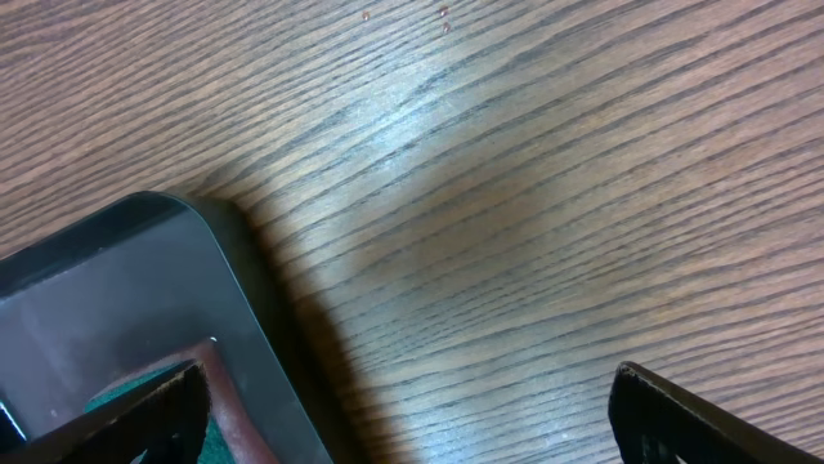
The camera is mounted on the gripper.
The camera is 0.19 m above the work surface.
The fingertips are 0.10 m off the work surface.
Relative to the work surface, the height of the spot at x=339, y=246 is 0.00 m.
